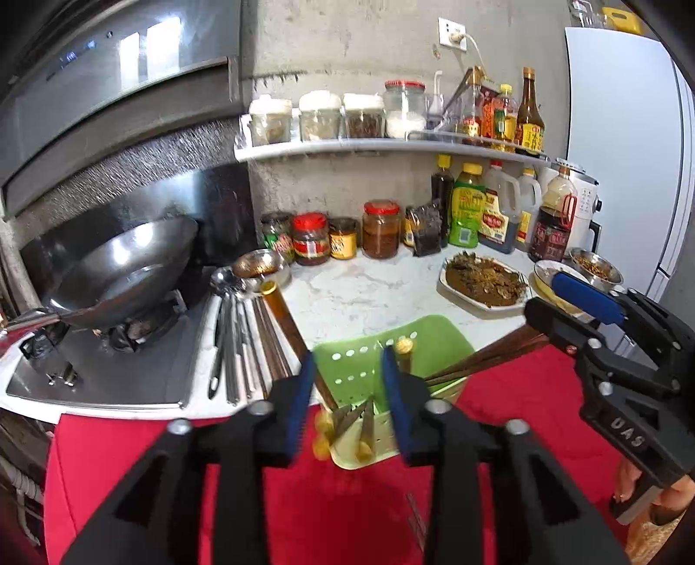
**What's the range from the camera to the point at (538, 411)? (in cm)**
28.2 cm.

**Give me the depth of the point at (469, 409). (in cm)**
30.7 cm.

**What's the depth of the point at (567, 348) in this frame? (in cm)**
10.0 cm.

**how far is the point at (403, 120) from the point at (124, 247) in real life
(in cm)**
69.3 cm.

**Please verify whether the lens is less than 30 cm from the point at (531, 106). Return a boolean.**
False

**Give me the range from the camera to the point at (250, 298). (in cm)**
52.8 cm.

